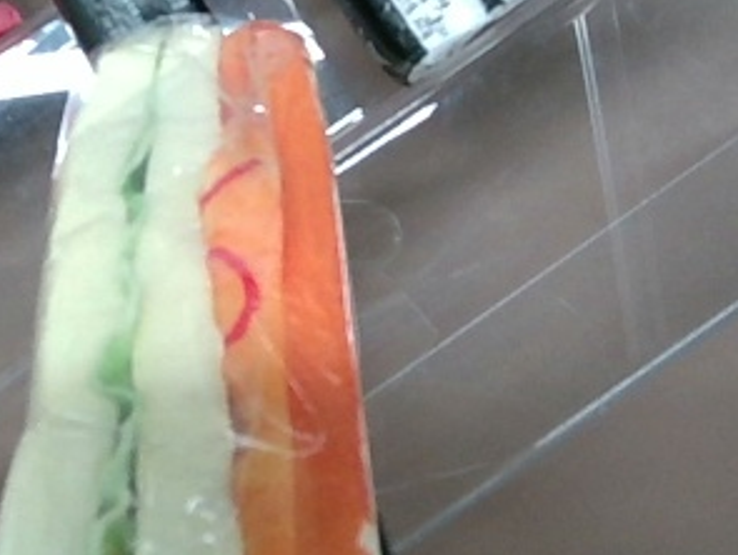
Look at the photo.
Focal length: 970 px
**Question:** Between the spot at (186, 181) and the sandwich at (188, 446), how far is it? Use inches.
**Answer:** 1.9 inches

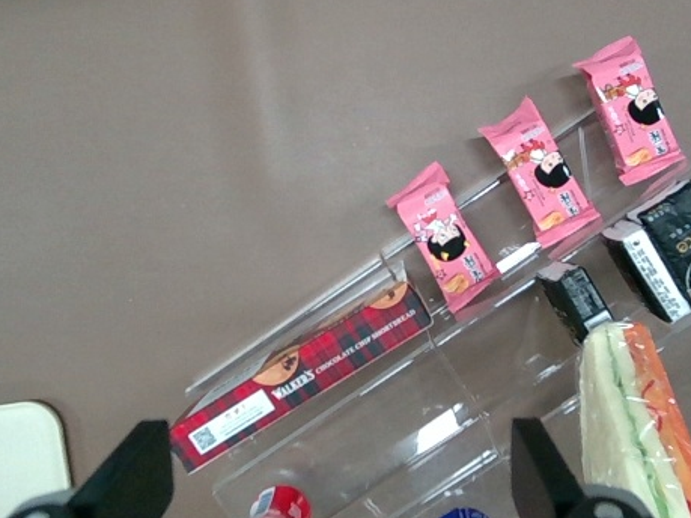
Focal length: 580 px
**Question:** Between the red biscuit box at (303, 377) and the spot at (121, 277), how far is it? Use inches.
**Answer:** 9.5 inches

